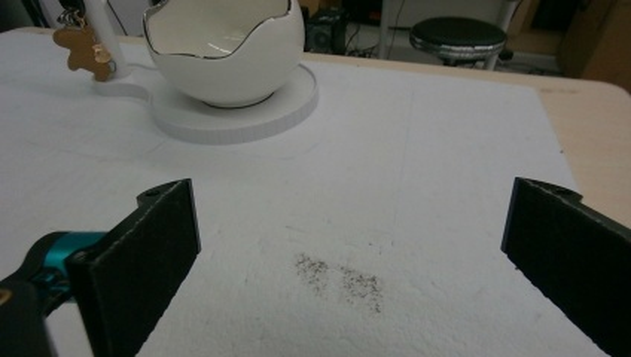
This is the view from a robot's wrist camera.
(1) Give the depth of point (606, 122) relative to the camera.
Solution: 32.6 cm
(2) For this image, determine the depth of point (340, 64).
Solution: 40.9 cm
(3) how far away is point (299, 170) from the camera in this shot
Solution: 25.1 cm
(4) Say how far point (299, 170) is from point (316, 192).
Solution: 2.8 cm
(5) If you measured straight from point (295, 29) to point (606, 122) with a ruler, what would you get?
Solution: 32.5 cm
